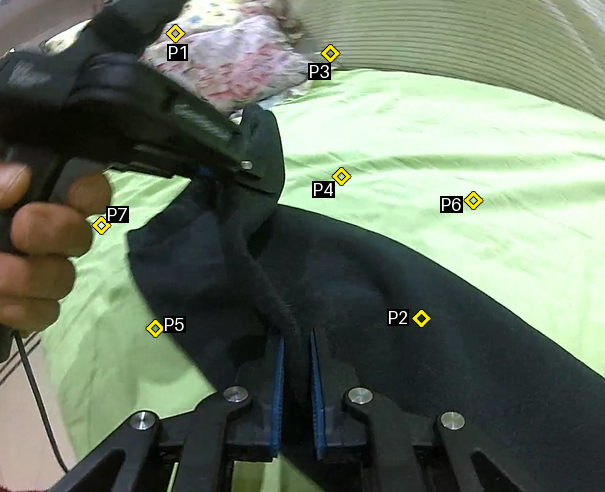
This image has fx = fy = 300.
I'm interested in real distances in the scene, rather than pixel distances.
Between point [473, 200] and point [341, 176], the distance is 15 cm.
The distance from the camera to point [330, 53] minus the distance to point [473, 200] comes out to 35 cm.
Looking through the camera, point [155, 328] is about 23 cm away.
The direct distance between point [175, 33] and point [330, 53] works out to 35 cm.
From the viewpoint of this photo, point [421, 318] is 14 cm away.
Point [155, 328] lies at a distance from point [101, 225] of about 26 cm.
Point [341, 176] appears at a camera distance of 33 cm.
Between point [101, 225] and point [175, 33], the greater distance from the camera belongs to point [175, 33].
